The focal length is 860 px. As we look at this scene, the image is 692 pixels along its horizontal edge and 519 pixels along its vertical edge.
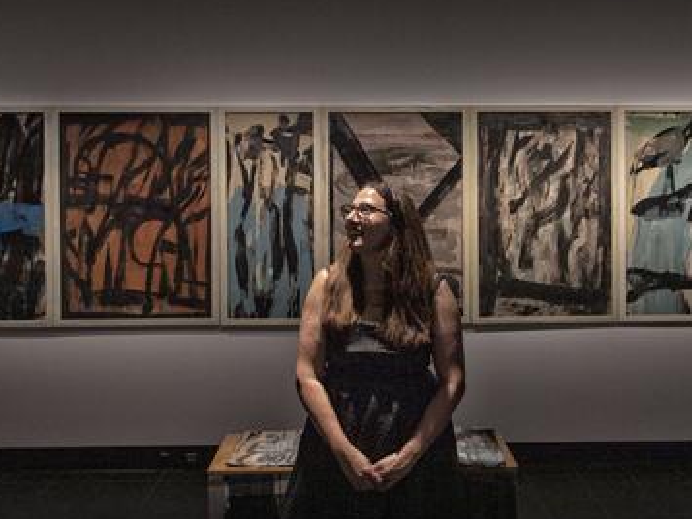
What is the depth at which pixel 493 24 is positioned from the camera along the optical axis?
532cm

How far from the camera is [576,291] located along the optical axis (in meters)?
5.33

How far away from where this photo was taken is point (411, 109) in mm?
5269

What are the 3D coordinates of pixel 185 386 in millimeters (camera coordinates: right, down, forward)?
(-999, 788, 5434)

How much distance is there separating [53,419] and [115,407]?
39cm

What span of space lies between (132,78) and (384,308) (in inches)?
120

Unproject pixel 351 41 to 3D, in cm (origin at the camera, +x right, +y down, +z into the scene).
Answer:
(4, -135, 532)

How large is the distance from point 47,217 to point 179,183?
82cm

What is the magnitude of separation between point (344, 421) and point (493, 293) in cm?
256

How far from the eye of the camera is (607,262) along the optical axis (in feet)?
17.4

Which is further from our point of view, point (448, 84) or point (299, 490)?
point (448, 84)

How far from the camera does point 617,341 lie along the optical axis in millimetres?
5395

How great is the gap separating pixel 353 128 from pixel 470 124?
2.34 feet

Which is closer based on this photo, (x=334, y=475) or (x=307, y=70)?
(x=334, y=475)

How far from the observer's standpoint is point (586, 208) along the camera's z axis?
528cm

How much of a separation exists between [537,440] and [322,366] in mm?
2806

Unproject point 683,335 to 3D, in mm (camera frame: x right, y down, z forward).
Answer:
(2115, 479, 5387)

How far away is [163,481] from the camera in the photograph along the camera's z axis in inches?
206

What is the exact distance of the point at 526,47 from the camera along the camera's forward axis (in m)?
5.32

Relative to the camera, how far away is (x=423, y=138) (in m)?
5.28

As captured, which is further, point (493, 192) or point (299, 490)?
point (493, 192)
